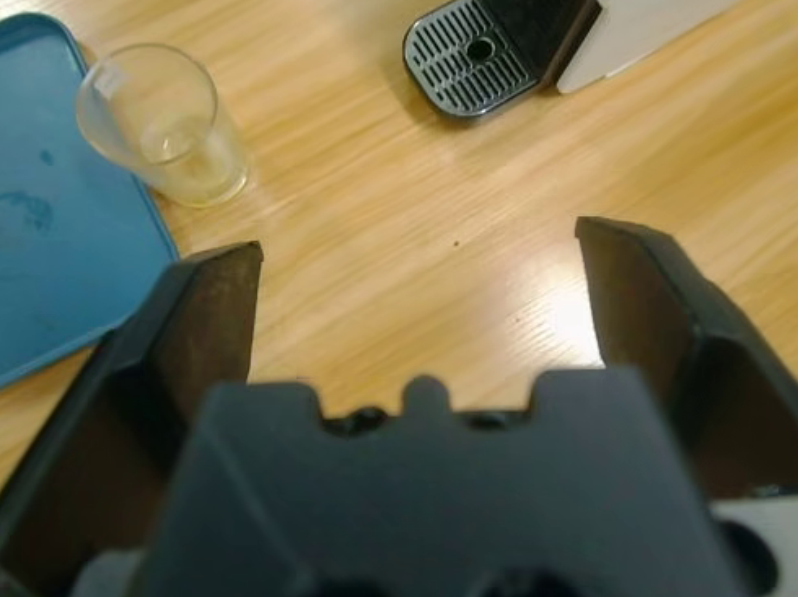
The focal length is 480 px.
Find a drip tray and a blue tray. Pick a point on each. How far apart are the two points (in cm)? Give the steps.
Drip tray: pixel (460, 57), depth: about 34.1 cm
Blue tray: pixel (21, 244), depth: about 32.3 cm
Gap in the image plane: about 32.5 cm
Depth gap = 34.1 - 32.3 = 1.8 cm
Distance = sqrt(gap in the image plane^2 + depth gap^2) = sqrt(32.5^2 + 1.8^2) = 32.5 cm
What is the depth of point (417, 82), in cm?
33.7
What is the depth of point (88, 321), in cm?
31.8
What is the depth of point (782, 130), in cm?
37.4
